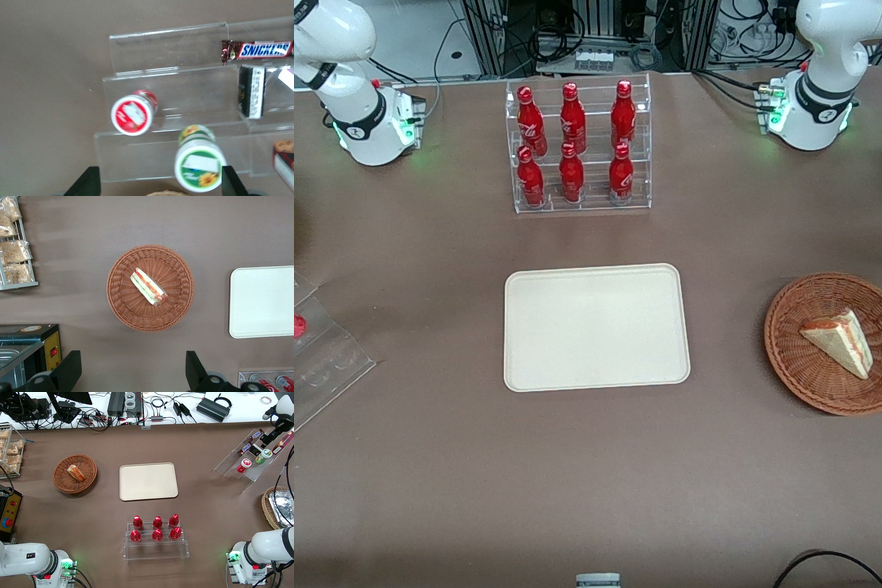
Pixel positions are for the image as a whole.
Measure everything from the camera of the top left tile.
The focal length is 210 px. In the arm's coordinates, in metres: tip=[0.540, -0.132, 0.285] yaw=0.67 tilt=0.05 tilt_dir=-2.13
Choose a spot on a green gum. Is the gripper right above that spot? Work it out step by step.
Green gum: pixel (199, 163)
Spot straight below the gripper: (177, 102)
Error right in the picture ≈ 0.031 m
Error up in the picture ≈ -0.027 m
Picture right, in the arm's axes = (cos(yaw), sin(yaw)) = (cos(0.67), sin(0.67)) = (0.784, 0.621)
Picture up, in the arm's axes = (-sin(yaw), cos(yaw)) = (-0.621, 0.784)
Move = error right · picture right + error up · picture up = 0.031 · (0.784, 0.621) + (-0.027) · (-0.621, 0.784) = (0.041, -0.002) m
New position = tip + move = (0.540, -0.132) + (0.041, -0.002) = (0.581, -0.134) m
Distance to move = √(0.041² + (-0.002)²) = 0.041 m
Lined up (within 0.02 m)? 0.041 ≥ 0.02, so no
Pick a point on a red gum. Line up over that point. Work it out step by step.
Red gum: pixel (132, 113)
Spot straight below the gripper: (177, 102)
Error right in the picture ≈ -0.053 m
Error up in the picture ≈ 0.014 m (measured in the arm's xy plane; from this camera angle, the point appears below the landing spot)
Picture right, in the arm's axes = (cos(yaw), sin(yaw)) = (cos(0.67), sin(0.67)) = (0.784, 0.621)
Picture up, in the arm's axes = (-sin(yaw), cos(yaw)) = (-0.621, 0.784)
Move = error right · picture right + error up · picture up = -0.053 · (0.784, 0.621) + 0.014 · (-0.621, 0.784) = (-0.050, -0.022) m
New position = tip + move = (0.540, -0.132) + (-0.050, -0.022) = (0.490, -0.154) m
Distance to move = √((-0.050)² + (-0.022)²) = 0.055 m
Already lined up (within 0.02 m)? 0.055 ≥ 0.02, so no
